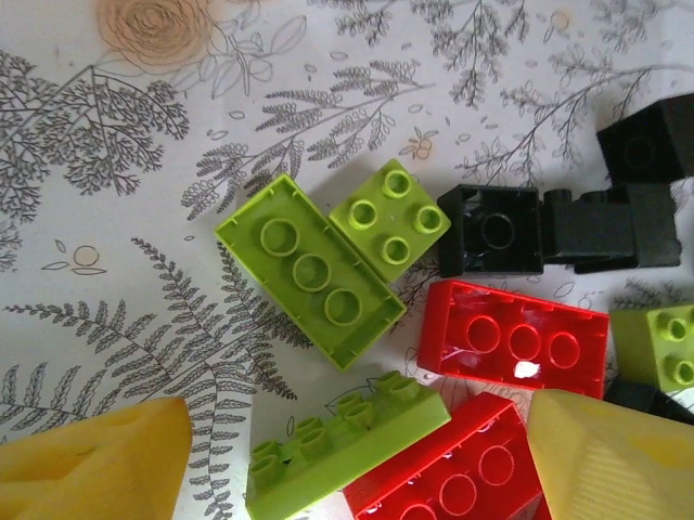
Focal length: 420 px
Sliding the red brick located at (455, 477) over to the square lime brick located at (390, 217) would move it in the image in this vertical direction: up.
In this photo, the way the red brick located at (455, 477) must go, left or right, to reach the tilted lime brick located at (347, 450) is left.
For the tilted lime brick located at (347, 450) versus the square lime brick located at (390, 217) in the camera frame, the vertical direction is down.
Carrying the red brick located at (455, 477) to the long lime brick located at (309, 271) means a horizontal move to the left in the frame.
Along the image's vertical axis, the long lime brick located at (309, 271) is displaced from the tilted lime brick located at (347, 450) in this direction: up.
